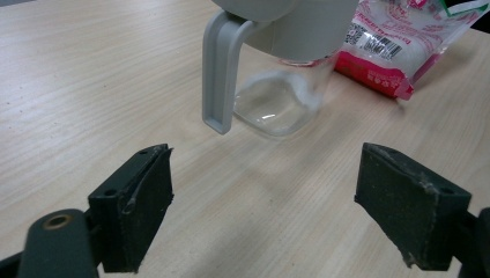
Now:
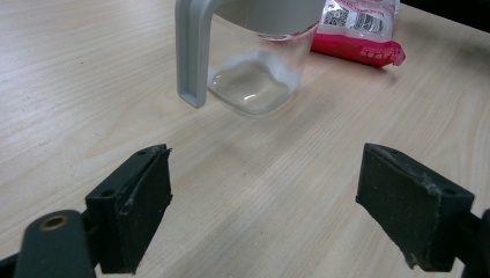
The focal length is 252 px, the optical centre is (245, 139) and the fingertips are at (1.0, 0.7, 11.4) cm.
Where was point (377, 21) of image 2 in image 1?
[391, 47]
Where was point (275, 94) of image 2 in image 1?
[297, 114]
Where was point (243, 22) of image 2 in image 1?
[269, 49]
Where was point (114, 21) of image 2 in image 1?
[134, 42]
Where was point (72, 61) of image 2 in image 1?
[95, 85]
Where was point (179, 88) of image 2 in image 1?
[204, 114]
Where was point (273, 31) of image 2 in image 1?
[297, 58]
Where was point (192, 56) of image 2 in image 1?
[219, 84]
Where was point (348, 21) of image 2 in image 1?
[360, 40]
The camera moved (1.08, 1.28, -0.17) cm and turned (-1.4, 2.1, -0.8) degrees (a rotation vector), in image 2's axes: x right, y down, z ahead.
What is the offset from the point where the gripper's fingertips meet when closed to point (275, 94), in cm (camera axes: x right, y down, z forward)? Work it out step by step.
In image 1: (297, 114)
Lens distortion: small
Corrected for the turn = (297, 114) rotated by (1.4, -2.1, 0.8) degrees = (288, 109)
Shift in y = 109 − 94 = 15 px
Pixels from centre = 109 − 139 = -30 px
Depth = (focal length × move down − pixels from centre × move ahead) / shift = (252 × 1.28 − (-30) × (-0.17)) / 15 = (322.56 − 5.1) / 15 = 317.46 / 15 = 21.2 cm
Right of the camera = (x − centre x) × depth / focal length = (275 − 245) × 21.2 / 252 = 2.5 cm
Down from the camera = (y − centre y) × depth / focal length = (94 − 139) × 21.2 / 252 = -3.8 cm
From the fingertips = (right, down, depth) − fingertips = (2.5, -3.8, 21.2) − (1.0, 0.7, 11.4) = (1.5, -4.5, 9.8) cm
If I closed now, would that point be between the fingertips? no
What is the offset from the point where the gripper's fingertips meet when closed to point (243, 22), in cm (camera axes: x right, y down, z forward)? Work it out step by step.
In image 1: (269, 49)
Lens distortion: small
Corrected for the turn = (269, 49) rotated by (1.4, -2.1, 0.8) degrees = (261, 43)
Shift in y = 43 − 22 = 21 px
Pixels from centre = 43 − 139 = -96 px
Depth = (focal length × move down − pixels from centre × move ahead) / shift = (252 × 1.28 − (-96) × (-0.17)) / 21 = (322.56 − 16.32) / 21 = 306.24 / 21 = 14.6 cm
Right of the camera = (x − centre x) × depth / focal length = (243 − 245) × 14.6 / 252 = -0.1 cm
Down from the camera = (y − centre y) × depth / focal length = (22 − 139) × 14.6 / 252 = -6.8 cm
From the fingertips = (right, down, depth) − fingertips = (-0.1, -6.8, 14.6) − (1.0, 0.7, 11.4) = (-1.1, -7.5, 3.2) cm
If I closed now, would that point be between the fingertips? no
